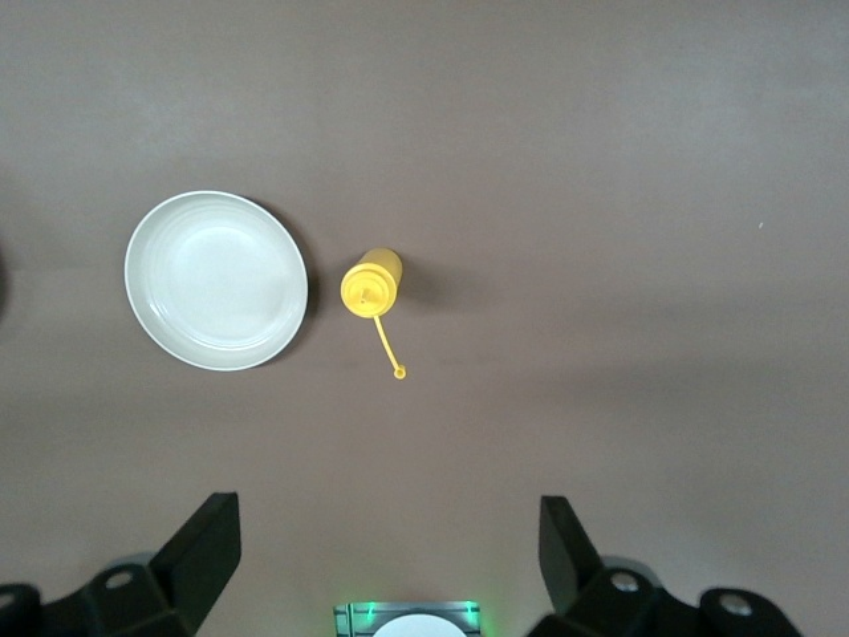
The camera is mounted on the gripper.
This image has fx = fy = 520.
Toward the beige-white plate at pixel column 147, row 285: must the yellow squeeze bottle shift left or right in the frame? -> left
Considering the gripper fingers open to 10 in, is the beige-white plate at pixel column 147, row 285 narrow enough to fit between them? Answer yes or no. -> Yes
